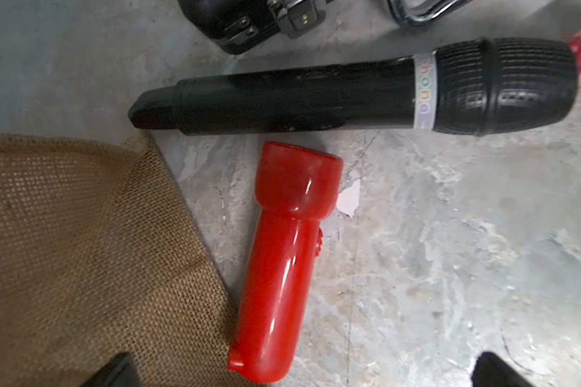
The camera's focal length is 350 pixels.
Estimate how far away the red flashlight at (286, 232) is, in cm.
17.7
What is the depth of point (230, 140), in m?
0.224
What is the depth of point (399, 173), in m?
0.206
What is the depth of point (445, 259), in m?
0.202
